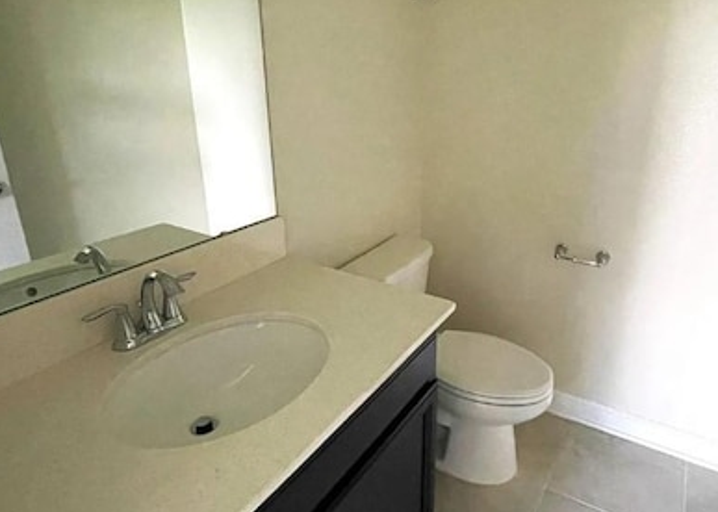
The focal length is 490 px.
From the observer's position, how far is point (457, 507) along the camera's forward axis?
172 centimetres

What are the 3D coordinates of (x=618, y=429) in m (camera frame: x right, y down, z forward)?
(1.09, 0.72, 1.96)

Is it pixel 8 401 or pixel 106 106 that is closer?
pixel 8 401

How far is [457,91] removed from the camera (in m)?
1.92

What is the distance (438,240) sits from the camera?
2191 mm

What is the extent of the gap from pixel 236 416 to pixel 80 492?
0.37 meters

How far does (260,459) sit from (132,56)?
92cm

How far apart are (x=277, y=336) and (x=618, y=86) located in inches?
53.7

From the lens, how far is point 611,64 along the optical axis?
60.8 inches

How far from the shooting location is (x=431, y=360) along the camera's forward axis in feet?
4.05

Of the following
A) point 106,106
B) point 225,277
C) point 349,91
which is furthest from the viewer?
point 349,91

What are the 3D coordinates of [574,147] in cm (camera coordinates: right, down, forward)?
(80, -40, 171)

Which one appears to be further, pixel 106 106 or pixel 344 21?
pixel 344 21

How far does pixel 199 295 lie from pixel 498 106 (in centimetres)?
128

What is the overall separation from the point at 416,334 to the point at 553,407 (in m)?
1.33

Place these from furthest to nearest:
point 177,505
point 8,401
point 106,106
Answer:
point 106,106, point 8,401, point 177,505

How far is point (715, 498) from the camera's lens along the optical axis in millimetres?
1642

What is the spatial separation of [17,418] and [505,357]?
4.57 ft

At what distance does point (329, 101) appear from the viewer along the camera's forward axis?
157 cm

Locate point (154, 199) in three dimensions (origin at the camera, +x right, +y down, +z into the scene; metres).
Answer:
(-0.48, -0.14, 1.25)

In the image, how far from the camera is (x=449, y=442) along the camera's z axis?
1.83m

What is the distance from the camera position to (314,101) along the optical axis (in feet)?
4.97

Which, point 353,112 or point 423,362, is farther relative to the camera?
point 353,112
